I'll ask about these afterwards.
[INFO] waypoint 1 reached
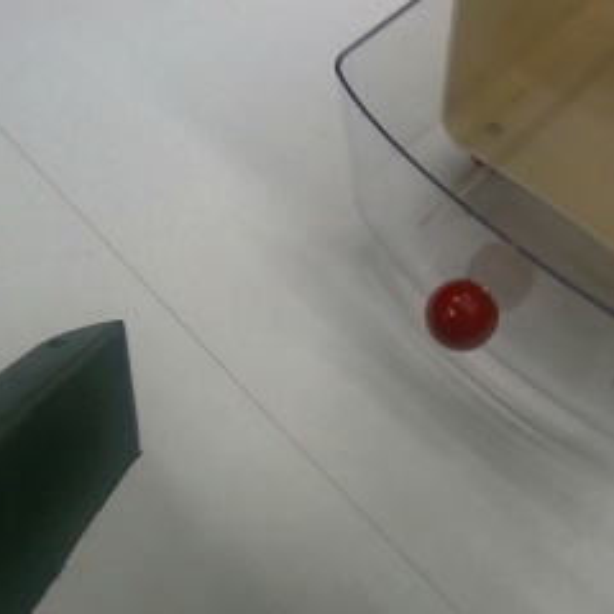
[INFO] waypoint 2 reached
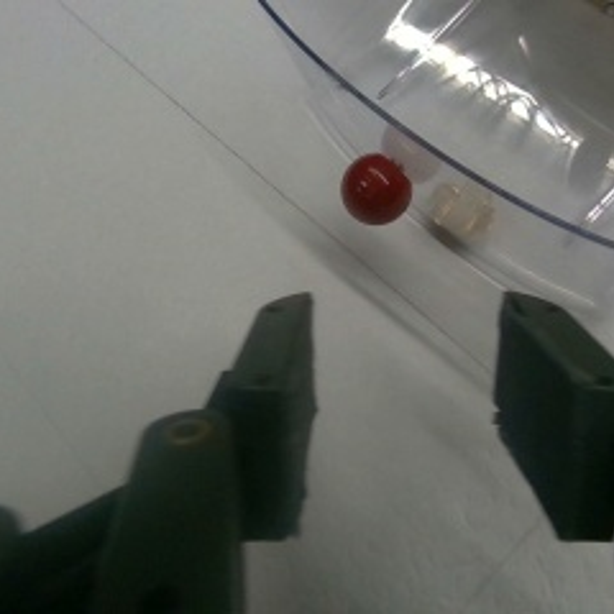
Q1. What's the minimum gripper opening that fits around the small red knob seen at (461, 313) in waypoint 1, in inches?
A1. 0.7 inches

